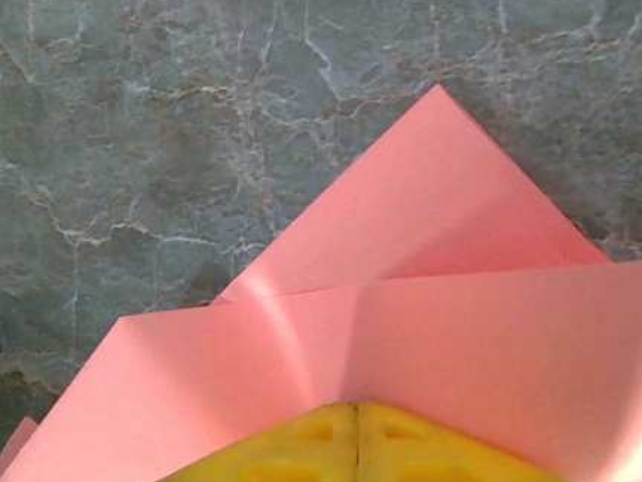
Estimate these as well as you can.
The distance from the camera to point (608, 234) comes out to 79 millimeters.
The distance from the camera to point (192, 130) comes out to 105 millimeters.
The distance from the camera to point (621, 194) comes out to 78 millimeters.
The distance from the camera to point (367, 304) comes out to 89 millimeters.
The distance from the camera to point (630, 18) comes out to 76 millimeters.
The distance from the camera to point (147, 33) comes out to 108 millimeters.
